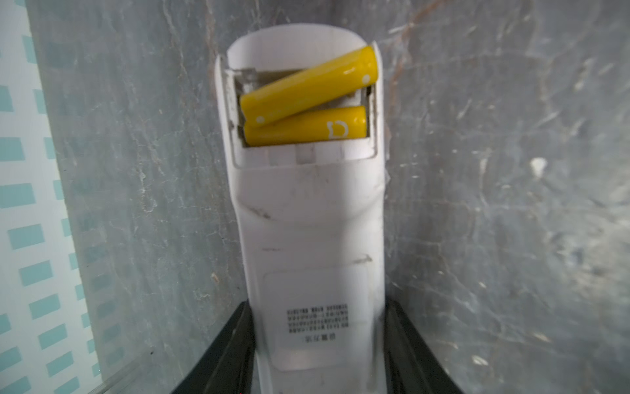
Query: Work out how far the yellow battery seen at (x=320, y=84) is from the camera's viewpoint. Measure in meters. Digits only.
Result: 0.067
